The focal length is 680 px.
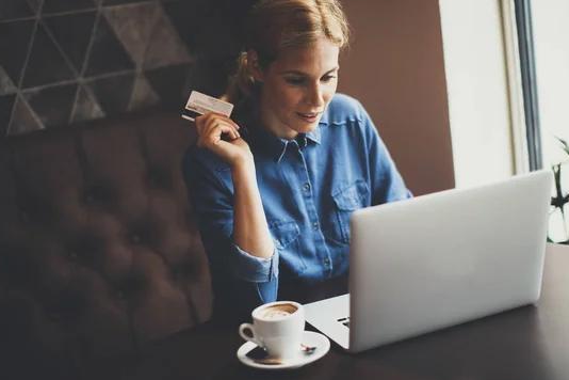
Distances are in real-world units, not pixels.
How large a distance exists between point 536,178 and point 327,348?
0.35 meters

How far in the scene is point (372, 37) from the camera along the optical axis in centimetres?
180

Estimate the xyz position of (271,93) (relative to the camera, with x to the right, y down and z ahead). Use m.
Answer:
(-0.03, -0.18, 1.31)

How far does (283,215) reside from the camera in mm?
1341

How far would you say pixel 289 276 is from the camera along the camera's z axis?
1316 millimetres

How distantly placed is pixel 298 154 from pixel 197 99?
28cm

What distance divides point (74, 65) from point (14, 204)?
400 mm

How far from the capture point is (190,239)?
5.46 ft

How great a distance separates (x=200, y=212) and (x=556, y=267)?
62 cm

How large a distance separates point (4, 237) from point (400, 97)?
1.01 metres

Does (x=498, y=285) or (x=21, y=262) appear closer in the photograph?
(x=498, y=285)

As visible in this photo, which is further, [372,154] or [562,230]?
[562,230]

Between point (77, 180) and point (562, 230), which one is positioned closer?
point (77, 180)

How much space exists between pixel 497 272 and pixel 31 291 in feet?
3.40

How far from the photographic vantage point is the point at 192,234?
1.67m

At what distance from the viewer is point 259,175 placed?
134 centimetres

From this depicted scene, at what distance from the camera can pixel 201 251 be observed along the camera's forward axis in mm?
1683

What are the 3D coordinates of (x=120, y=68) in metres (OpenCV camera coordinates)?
(-0.41, -0.31, 1.74)

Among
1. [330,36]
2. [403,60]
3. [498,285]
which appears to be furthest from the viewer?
[403,60]

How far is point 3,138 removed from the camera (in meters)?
1.51

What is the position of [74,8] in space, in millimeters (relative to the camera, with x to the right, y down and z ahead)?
(-509, -440, 1660)

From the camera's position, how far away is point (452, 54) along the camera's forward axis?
1.67m

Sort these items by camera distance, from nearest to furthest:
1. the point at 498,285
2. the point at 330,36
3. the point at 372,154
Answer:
the point at 498,285 < the point at 330,36 < the point at 372,154
